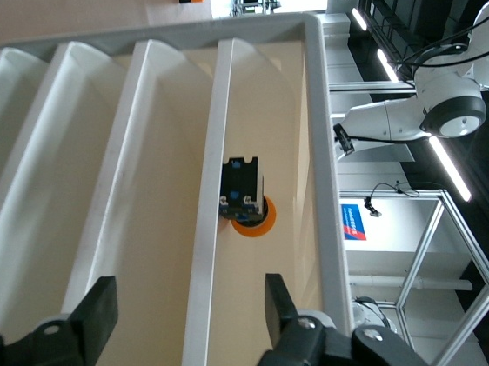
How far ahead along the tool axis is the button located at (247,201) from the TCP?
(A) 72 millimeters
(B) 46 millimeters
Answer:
(A)
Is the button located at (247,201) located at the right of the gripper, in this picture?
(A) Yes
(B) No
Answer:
(A)
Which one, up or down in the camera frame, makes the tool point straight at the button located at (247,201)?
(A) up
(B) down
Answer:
(A)
